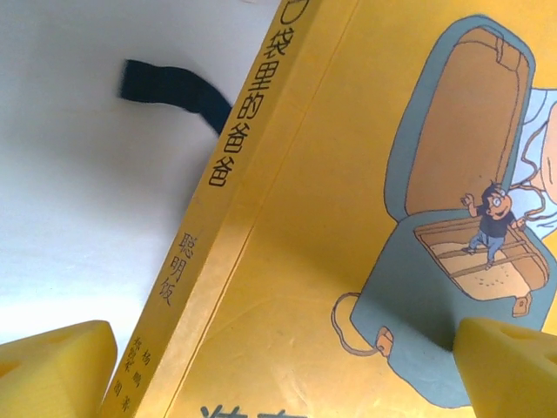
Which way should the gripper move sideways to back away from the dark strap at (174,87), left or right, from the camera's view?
right
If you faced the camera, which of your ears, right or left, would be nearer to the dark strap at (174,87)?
right
